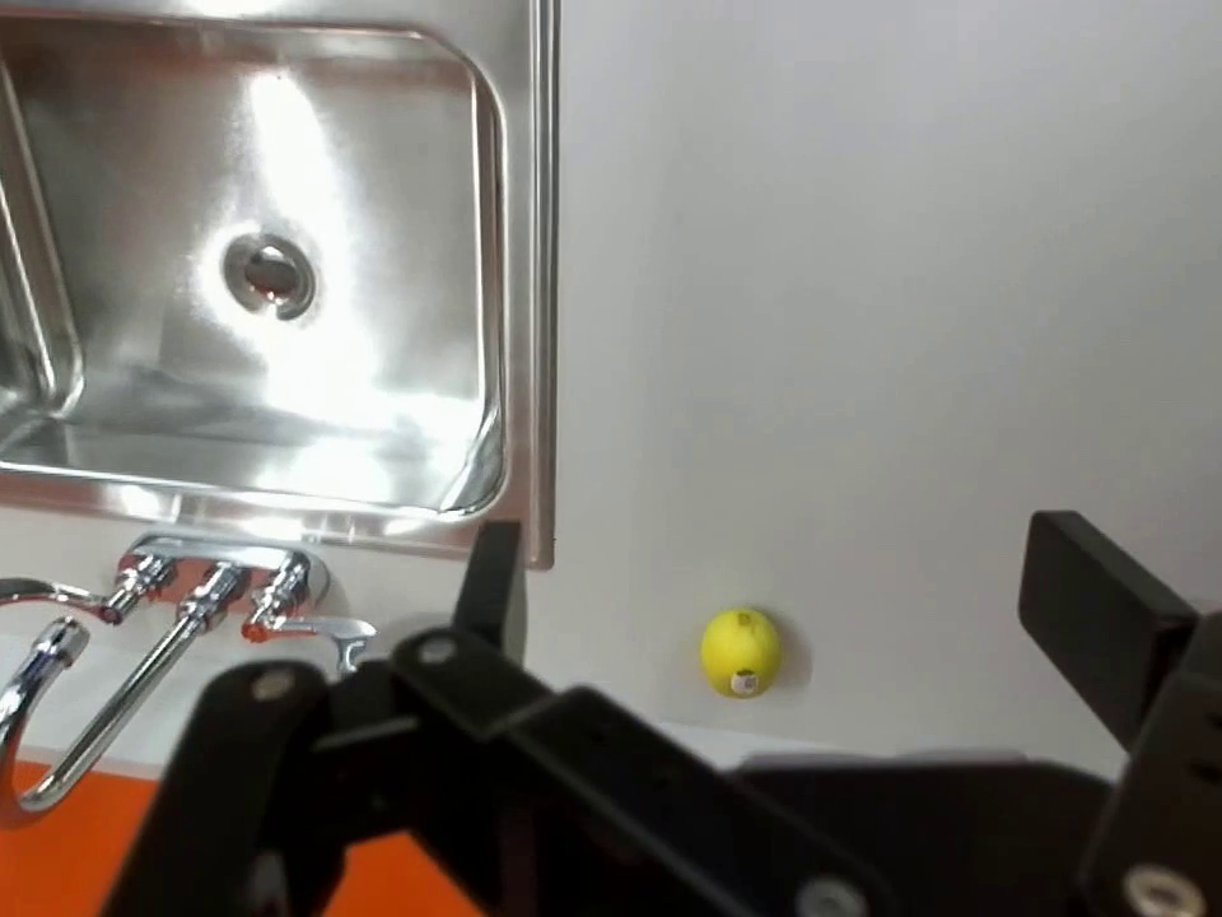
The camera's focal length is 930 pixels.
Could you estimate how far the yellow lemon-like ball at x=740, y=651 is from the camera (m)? Around 0.612 meters.
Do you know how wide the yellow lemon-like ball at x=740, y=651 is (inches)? Around 2.1 inches.
